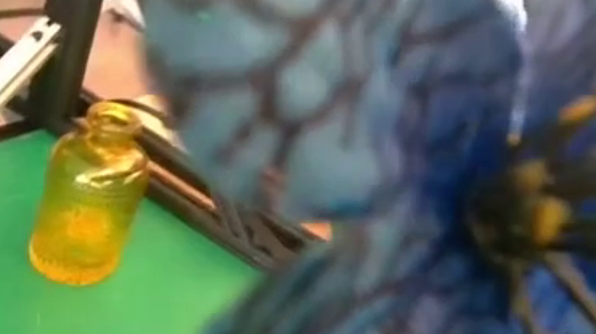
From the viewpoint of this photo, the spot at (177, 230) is 18.6 inches away.
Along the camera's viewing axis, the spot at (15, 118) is 19.9 inches out.
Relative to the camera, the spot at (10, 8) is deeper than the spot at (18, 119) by 78.2 inches.
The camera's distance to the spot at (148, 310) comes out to 15.3 inches.
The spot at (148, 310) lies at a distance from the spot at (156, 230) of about 3.6 inches.
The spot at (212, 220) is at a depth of 18.9 inches.
